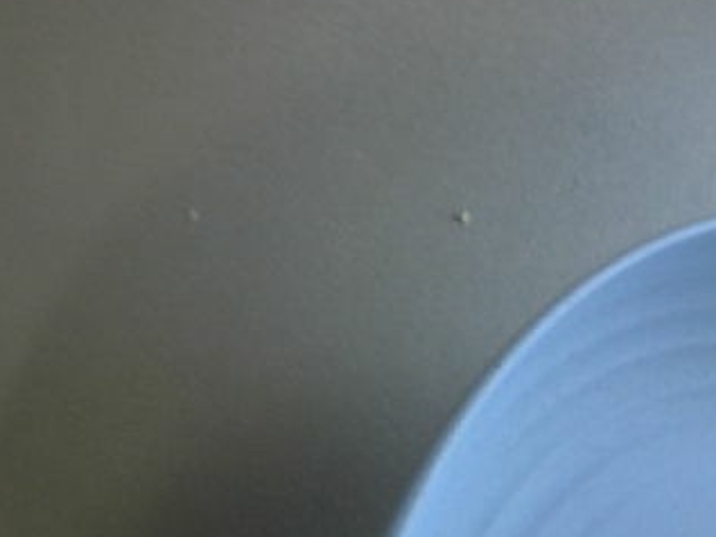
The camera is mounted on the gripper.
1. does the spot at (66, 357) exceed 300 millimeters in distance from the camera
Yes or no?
no
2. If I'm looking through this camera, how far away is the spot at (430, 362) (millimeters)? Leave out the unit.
239
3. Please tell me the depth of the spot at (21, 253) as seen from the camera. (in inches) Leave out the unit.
7.6
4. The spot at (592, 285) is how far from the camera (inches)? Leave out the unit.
7.5
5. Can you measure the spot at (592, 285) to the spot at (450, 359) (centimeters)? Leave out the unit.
5.8
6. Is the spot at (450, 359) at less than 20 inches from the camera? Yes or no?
yes
